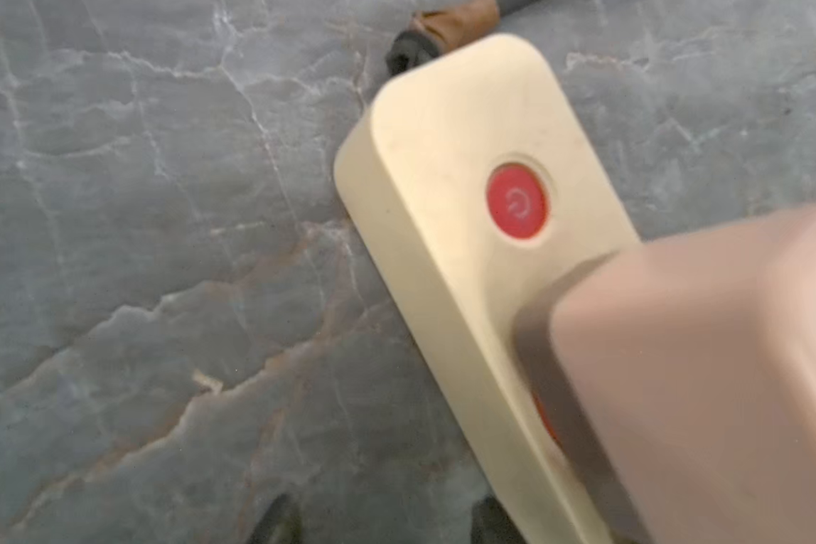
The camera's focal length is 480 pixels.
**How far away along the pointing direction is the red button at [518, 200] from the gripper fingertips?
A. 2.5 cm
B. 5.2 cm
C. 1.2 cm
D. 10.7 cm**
A

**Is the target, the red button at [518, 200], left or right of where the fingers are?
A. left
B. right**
B

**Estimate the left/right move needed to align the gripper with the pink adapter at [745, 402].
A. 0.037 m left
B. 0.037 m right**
B

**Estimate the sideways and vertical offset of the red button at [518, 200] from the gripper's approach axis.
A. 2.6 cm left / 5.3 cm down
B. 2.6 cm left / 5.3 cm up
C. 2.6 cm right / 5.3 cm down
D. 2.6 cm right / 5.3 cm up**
D

